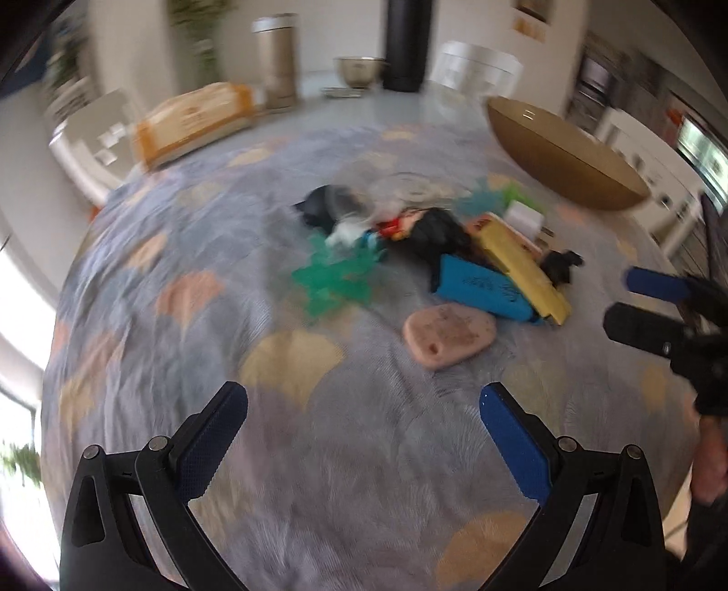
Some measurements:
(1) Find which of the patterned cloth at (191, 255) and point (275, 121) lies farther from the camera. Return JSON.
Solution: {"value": "point (275, 121)"}
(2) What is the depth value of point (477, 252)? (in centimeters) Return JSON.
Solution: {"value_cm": 16.5}
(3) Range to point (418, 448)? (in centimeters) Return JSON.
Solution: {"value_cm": 11.9}
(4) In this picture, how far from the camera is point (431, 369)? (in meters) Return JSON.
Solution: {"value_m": 0.143}
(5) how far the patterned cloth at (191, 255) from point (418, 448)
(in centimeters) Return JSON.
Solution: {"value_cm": 20.3}
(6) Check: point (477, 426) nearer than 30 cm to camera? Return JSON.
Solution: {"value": true}
